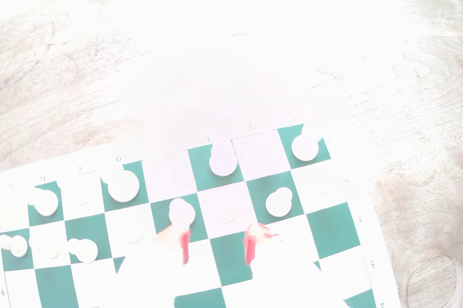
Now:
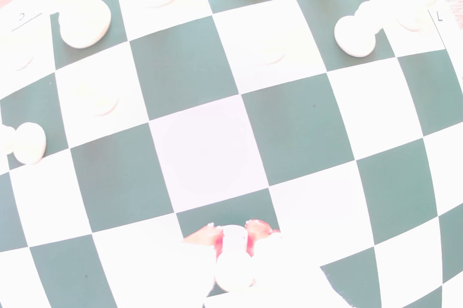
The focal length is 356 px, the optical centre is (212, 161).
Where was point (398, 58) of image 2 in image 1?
[307, 214]
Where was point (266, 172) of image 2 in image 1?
[220, 279]
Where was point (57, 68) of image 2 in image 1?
[105, 210]
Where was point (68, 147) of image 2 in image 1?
[112, 257]
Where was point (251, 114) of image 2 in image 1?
[214, 249]
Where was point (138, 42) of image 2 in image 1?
[155, 204]
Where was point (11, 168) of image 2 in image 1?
[71, 262]
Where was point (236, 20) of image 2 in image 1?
[210, 195]
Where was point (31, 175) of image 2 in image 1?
[88, 271]
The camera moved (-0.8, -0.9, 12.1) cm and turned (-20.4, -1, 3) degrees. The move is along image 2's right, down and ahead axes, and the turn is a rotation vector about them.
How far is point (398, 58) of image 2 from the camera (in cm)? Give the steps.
Same point in image 1: (307, 214)
Lens distortion: too large to triangulate
Depth ≈ 13.1 cm
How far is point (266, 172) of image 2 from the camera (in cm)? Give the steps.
Same point in image 1: (220, 279)
Lens distortion: too large to triangulate
Depth ≈ 13.3 cm
